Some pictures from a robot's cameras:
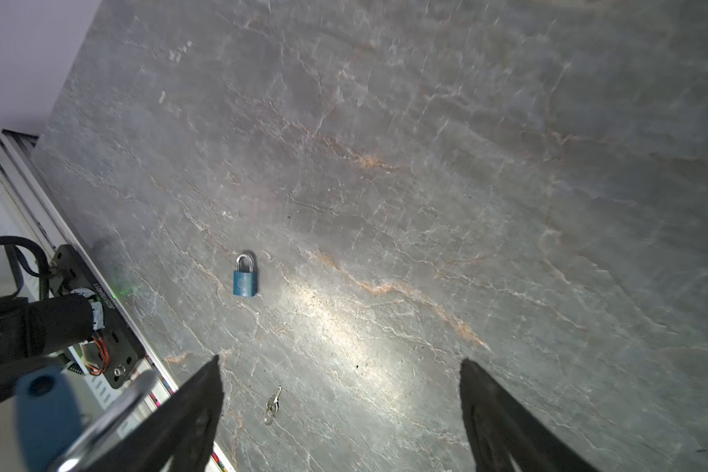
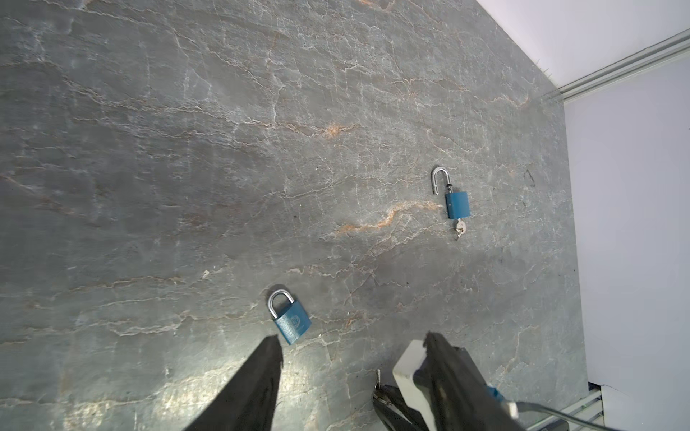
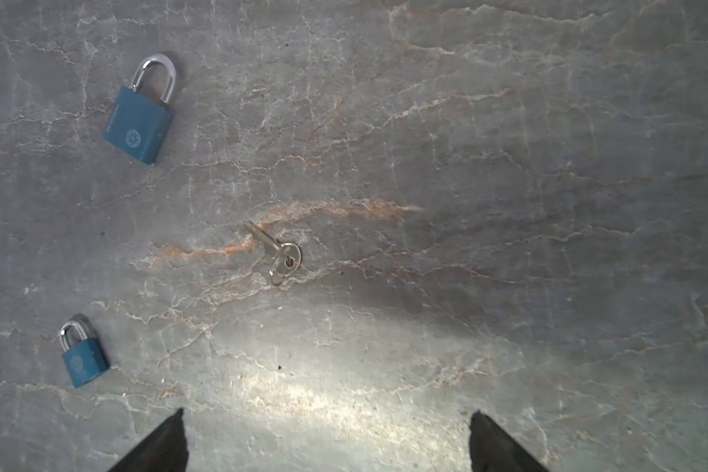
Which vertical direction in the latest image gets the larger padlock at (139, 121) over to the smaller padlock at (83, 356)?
down

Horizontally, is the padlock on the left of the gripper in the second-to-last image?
yes

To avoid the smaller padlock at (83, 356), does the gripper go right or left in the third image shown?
right

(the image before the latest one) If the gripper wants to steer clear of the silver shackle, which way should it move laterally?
right

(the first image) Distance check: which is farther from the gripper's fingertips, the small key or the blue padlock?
the small key

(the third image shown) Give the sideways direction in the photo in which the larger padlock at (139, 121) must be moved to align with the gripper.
right

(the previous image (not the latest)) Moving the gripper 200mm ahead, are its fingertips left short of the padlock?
no

